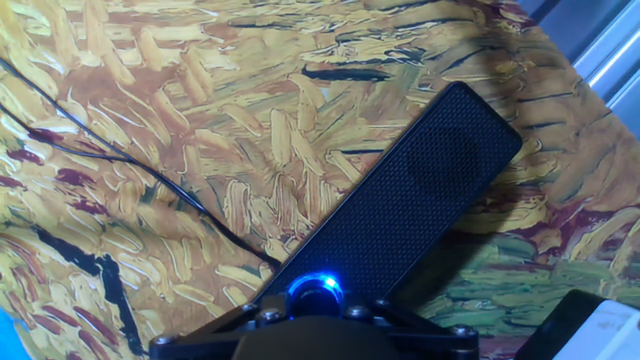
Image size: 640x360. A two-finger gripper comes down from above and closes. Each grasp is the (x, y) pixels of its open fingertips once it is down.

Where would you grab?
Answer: [[341, 171], [433, 255]]

